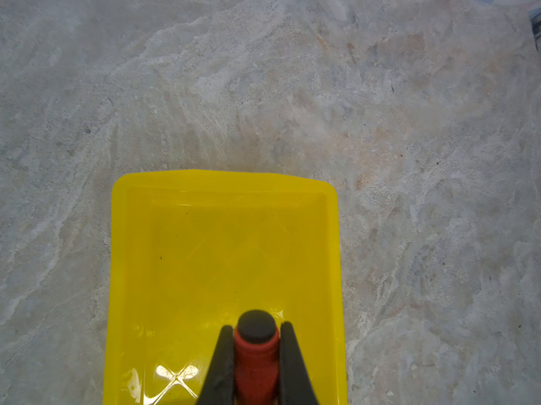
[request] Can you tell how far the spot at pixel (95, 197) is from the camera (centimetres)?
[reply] about 21.6 cm
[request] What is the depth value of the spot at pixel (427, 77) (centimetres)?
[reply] about 35.6 cm
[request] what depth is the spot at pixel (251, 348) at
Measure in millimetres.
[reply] about 75 mm
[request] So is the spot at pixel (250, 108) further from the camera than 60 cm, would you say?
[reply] no
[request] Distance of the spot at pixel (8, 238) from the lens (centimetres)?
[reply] about 19.2 cm
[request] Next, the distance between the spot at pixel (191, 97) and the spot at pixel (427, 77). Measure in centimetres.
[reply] about 34.1 cm
